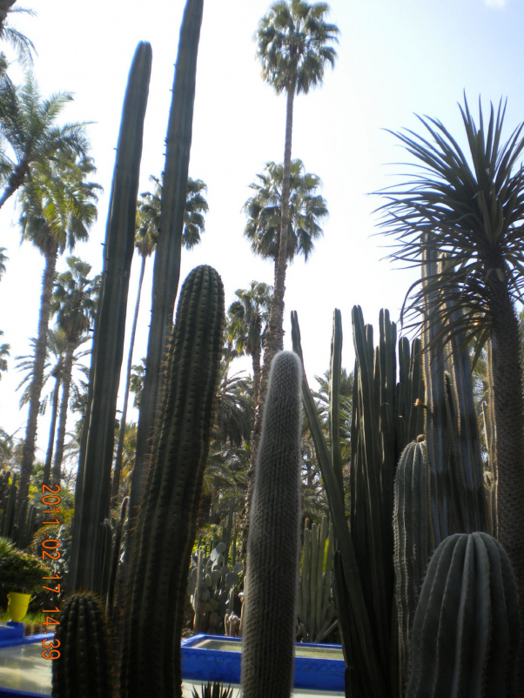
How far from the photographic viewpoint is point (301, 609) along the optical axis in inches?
393

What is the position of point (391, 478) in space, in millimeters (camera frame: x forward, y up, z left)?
(4779, -1069, -1069)

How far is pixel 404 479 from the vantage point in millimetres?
4087

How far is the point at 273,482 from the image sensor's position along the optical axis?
353 centimetres

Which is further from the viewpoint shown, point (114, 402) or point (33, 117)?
point (33, 117)

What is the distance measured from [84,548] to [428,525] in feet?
8.28

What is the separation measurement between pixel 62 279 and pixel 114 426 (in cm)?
2312

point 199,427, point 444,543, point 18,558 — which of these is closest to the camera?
point 444,543

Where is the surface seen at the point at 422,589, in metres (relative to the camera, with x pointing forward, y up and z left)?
(2.82, -1.17, -0.78)

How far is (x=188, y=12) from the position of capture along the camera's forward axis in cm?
590

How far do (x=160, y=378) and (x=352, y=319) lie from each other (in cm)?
196

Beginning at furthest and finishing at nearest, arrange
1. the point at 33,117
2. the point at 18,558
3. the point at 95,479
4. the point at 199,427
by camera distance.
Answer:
the point at 33,117 → the point at 18,558 → the point at 95,479 → the point at 199,427

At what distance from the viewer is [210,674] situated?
21.1ft

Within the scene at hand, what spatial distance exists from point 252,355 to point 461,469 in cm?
1769

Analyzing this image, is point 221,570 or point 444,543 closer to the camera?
point 444,543

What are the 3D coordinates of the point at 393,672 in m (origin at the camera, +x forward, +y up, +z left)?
(4.12, -2.30, -0.94)

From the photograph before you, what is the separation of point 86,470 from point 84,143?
15.5 m

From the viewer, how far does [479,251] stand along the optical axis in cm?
363

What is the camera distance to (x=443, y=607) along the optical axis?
2.60 m

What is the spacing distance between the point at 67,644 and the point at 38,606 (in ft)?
34.4

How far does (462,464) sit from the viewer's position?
4057mm

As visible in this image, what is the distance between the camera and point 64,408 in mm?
24726

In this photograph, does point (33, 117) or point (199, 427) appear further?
point (33, 117)
